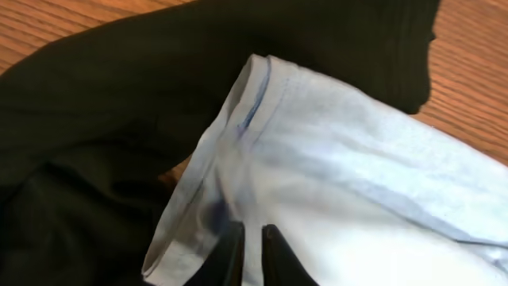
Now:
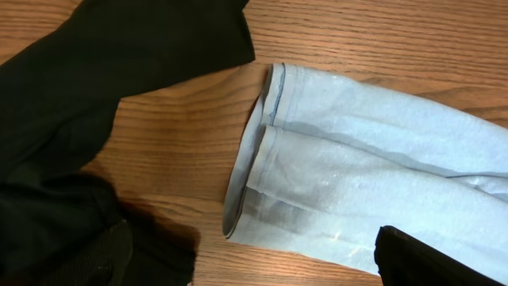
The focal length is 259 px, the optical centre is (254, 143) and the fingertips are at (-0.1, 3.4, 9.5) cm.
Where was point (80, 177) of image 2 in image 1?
[150, 187]
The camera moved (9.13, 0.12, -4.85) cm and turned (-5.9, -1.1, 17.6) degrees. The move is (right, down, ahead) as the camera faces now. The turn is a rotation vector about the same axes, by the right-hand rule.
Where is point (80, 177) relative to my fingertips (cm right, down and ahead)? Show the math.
Same point in image 1: (150, 187)
Lens distortion: small
Corrected for the turn = (150, 187) rotated by (5.9, 1.1, -17.6) degrees = (171, 188)
Parallax in x = 171 - 80 = 91 px
Pixels from centre = 171 - 254 = -83 px
Depth = (focal length * move right - pixels from centre * move ahead) / parallax = (259 * 9.13 - (-83) * (-4.85)) / 91 = (2364.67 - 402.55) / 91 = 1962.12 / 91 = 21.6 cm
Right of the camera: about -14.8 cm
Down from the camera: about 2.9 cm
Offset = (right, down, depth) - fingertips = (-14.8, 2.9, 21.6) - (-0.1, 3.4, 9.5) = (-14.7, -0.5, 12.1) cm
Between the fingers? no
